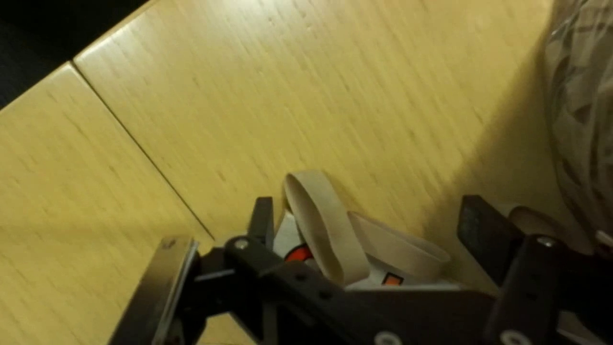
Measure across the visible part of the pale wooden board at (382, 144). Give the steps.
Actual span: about 19.6 cm
Opposite edges: (141, 144), (547, 144)
Apparent span = 547 - 141 = 406 px
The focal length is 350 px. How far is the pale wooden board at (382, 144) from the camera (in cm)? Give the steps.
Distance from the camera = focal length * actual span / apparent span = 350 * 19.6 / 406 = 16.9 cm
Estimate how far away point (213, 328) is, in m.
0.18
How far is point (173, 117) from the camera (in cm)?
15.8
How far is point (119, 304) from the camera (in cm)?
17.0
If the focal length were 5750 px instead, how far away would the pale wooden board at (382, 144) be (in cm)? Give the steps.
Distance from the camera = focal length * actual span / apparent span = 5750 * 19.6 / 406 = 277.6 cm
